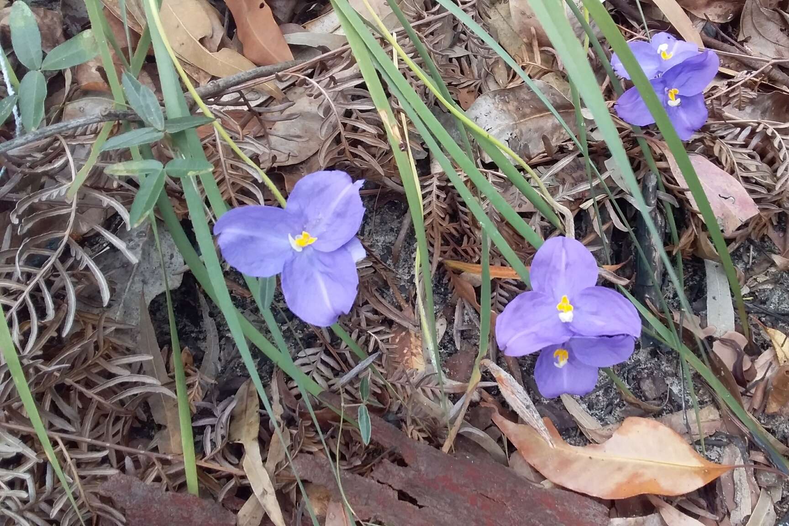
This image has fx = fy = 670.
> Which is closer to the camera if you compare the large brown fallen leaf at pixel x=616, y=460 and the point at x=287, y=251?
the point at x=287, y=251
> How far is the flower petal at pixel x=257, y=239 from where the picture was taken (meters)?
approx. 0.183 m
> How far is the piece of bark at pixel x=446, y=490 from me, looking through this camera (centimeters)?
approx. 21.9 cm
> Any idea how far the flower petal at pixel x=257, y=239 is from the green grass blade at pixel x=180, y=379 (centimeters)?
approx. 5.9 cm
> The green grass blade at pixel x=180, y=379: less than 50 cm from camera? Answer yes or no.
yes
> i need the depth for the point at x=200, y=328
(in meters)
approx. 0.243 m
